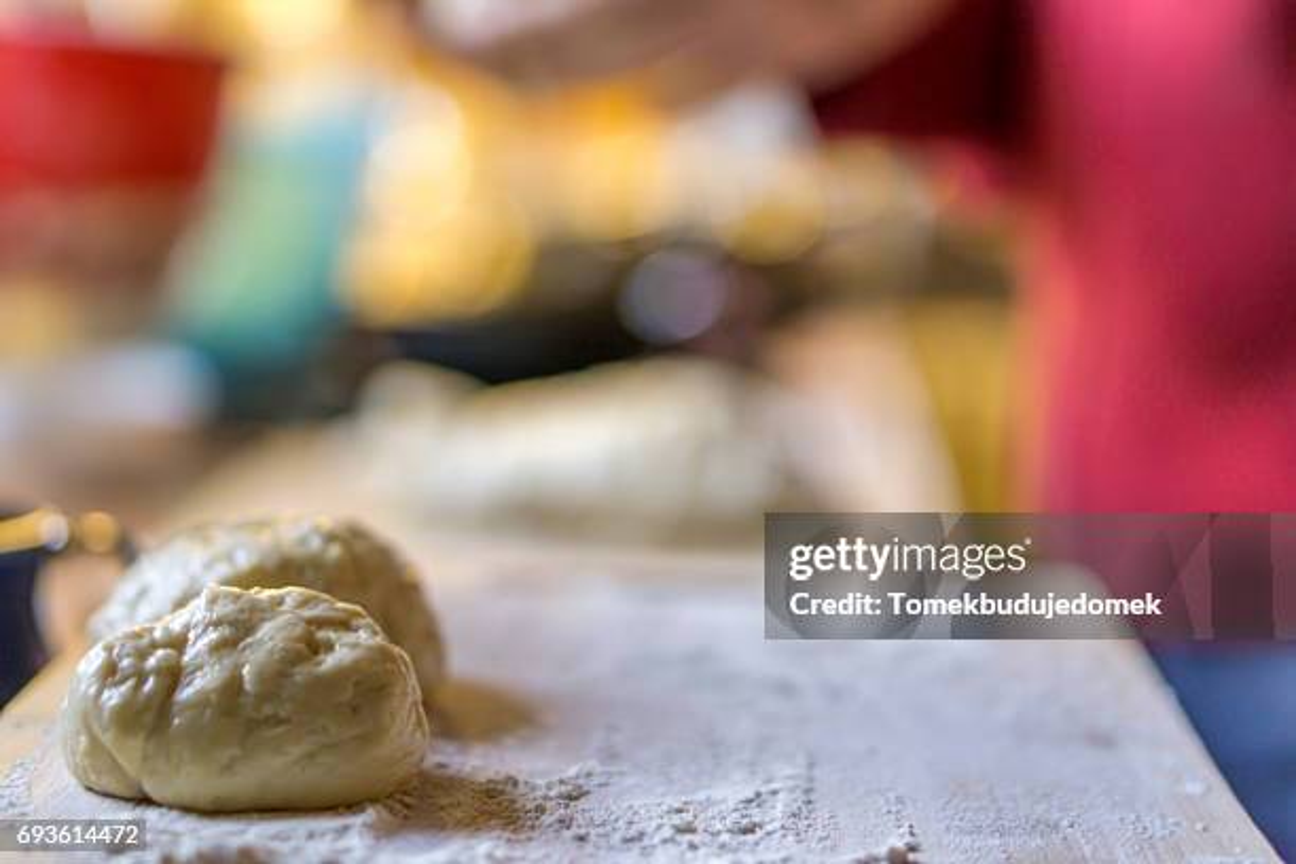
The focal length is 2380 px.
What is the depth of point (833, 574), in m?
0.855
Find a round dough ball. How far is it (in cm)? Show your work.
Location: (248, 706)
Edge pixels: (62, 718), (418, 702)
Size in the image = √((418 - 62)² + (718 - 702)²) = 356 px
True size ≈ 10.5 cm
Depth = focal length · true size / size in the image = 2380 · 10.5 / 356 = 70.2 cm
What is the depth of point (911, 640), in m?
0.904
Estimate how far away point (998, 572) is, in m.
0.827
